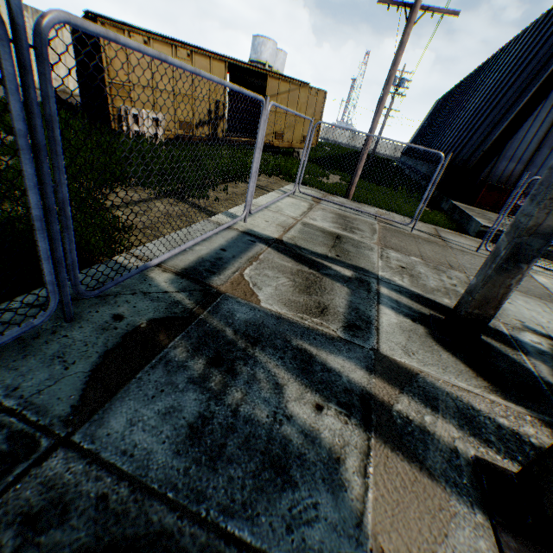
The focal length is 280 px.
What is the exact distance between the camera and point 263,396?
224 centimetres

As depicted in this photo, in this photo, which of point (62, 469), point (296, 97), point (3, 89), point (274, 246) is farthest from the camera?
point (296, 97)

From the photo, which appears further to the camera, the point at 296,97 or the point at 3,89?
the point at 296,97

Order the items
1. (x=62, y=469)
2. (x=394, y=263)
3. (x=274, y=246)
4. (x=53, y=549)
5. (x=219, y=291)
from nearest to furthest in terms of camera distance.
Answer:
1. (x=53, y=549)
2. (x=62, y=469)
3. (x=219, y=291)
4. (x=274, y=246)
5. (x=394, y=263)

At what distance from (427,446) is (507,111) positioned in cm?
1766

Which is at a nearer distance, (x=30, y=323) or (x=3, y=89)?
(x=30, y=323)

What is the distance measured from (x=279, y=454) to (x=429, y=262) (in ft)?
18.6

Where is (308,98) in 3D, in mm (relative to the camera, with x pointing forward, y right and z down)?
(16688, 1956, -10717)

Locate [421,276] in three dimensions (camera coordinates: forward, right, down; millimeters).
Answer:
(5281, 2764, 8)

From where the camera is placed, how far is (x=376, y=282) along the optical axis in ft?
15.0

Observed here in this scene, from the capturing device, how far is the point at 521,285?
245 inches

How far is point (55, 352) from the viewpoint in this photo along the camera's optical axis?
84.7 inches

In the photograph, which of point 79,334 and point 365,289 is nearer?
point 79,334

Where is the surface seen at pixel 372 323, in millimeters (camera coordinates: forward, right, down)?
(3516, 1225, 599)

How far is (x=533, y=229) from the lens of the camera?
112 inches

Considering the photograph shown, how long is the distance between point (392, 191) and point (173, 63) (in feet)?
47.9

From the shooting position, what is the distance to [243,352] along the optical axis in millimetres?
2598

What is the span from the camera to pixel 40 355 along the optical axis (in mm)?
2098

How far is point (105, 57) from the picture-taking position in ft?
31.2

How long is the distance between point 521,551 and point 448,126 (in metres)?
30.6

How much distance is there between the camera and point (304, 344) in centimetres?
288

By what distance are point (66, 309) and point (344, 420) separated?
8.16 feet

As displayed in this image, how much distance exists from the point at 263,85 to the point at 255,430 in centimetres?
2068
